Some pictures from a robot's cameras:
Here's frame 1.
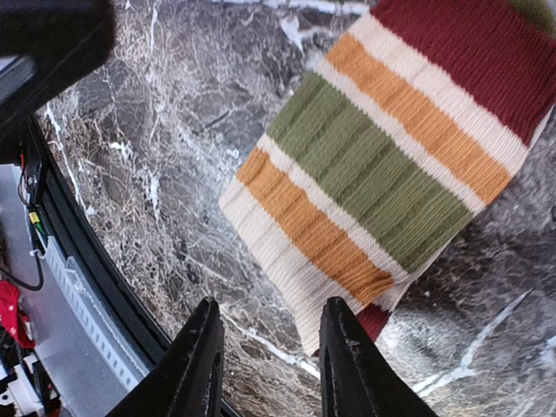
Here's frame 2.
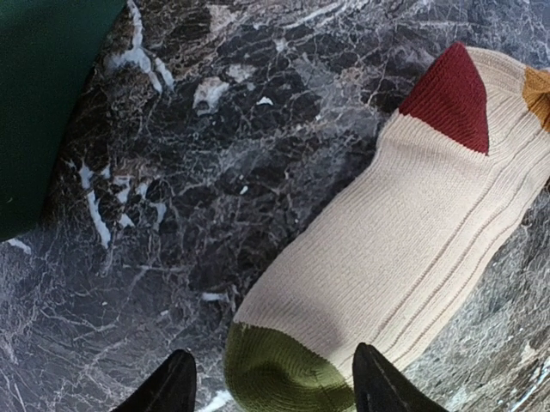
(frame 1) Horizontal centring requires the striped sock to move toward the left.
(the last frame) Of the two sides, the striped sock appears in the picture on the right.
